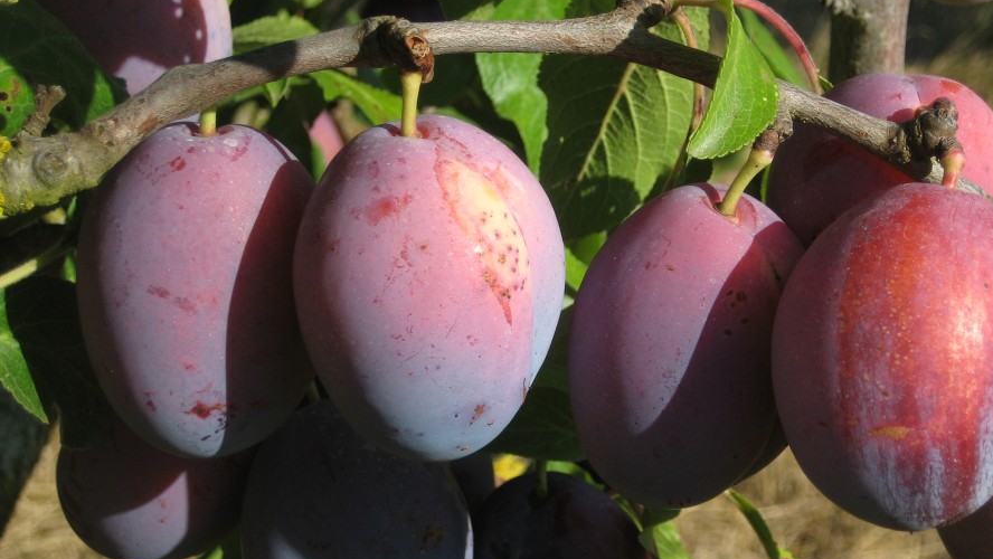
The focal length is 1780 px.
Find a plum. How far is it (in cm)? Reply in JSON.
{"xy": [428, 284], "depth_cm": 24.8}
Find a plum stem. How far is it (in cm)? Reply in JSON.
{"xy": [748, 173], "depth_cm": 26.8}
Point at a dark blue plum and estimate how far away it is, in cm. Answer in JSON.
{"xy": [353, 548], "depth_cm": 30.4}
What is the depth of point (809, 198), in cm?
28.6
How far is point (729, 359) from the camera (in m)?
0.265
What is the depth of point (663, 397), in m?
0.264
